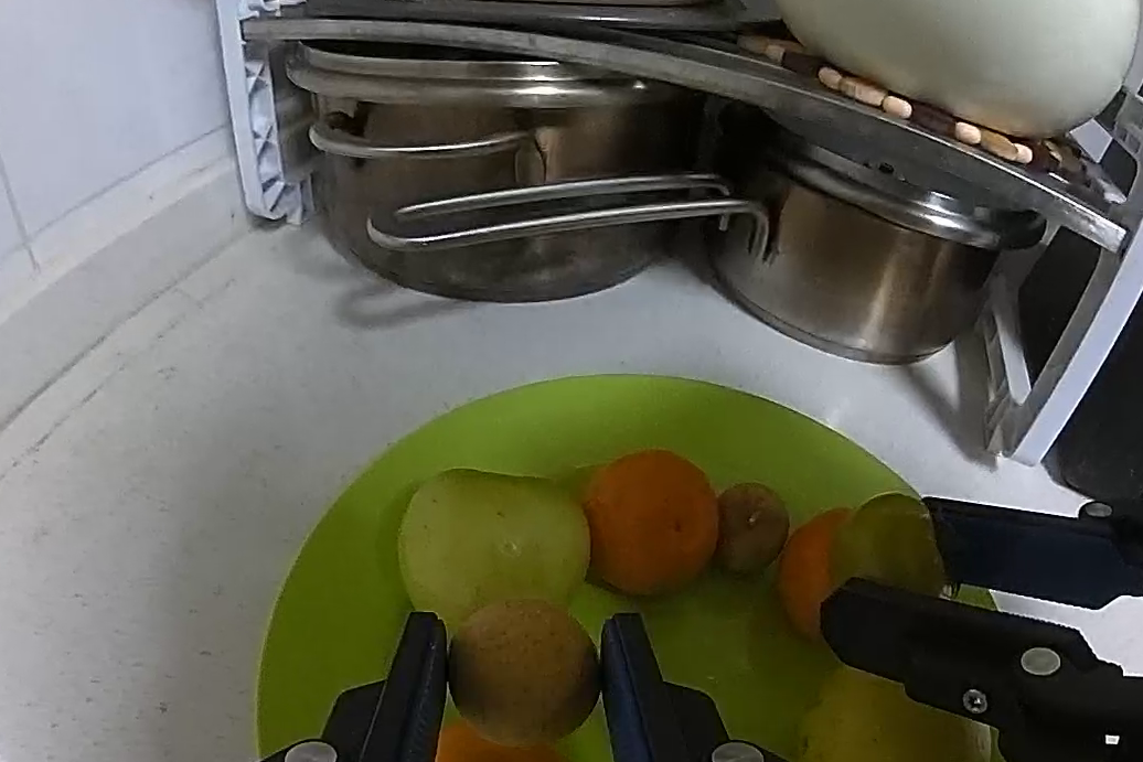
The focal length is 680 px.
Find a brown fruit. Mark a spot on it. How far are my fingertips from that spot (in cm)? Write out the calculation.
Where the fingertips would meet: at (522, 637), depth ≈ 13.1 cm
Brown fruit: at (523, 667), depth ≈ 11.0 cm
Ahead = object depth - fingertip depth = 11.0 - 13.1 = -2.1 cm
Right of the fingertips ≈ 0.0 cm
Down from the fingertips ≈ 0.0 cm
Straight-line distance = √(ahead² + right² + down²) = √((-2.1)² + 0.0² + 0.0²) = 2.1 cm
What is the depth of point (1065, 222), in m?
0.17
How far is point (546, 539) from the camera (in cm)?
16.7
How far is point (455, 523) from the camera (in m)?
0.16
